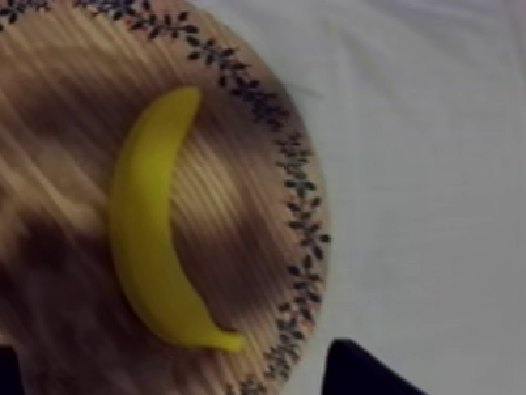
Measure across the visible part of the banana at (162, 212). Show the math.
Actual size ≈ 12.8 cm
Edge pixels: (145, 109), (186, 346)
Apparent size = √((186 − 145)² + (346 − 109)²) = 241 px
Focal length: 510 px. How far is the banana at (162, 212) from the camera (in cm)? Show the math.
Distance = focal length × actual size / apparent size = 510 × 12.8 / 241 = 27.1 cm
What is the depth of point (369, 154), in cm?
31.0
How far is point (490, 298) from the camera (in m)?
0.336
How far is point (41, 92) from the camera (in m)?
0.267
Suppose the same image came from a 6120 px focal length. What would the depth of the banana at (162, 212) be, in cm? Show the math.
Distance = focal length × actual size / apparent size = 6120 × 12.8 / 241 = 325.0 cm
